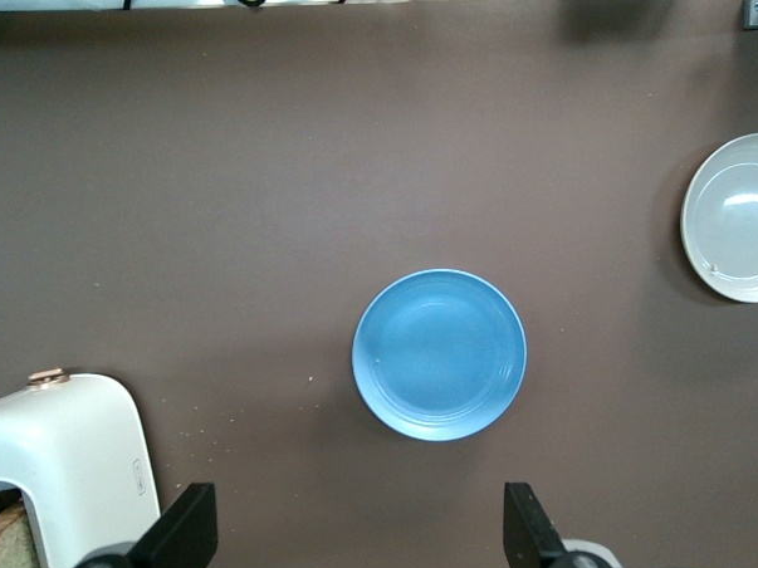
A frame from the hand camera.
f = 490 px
In the image, does the gripper appear to the left of the blue plate near (x=440, y=352)?
=> yes
Picture-wise, is the white toaster up or down from the blue plate near (x=440, y=352)?
=> down
Compared to the white toaster, does the blue plate near (x=440, y=352) lie to the left or the right in this wrist-camera image?
=> right
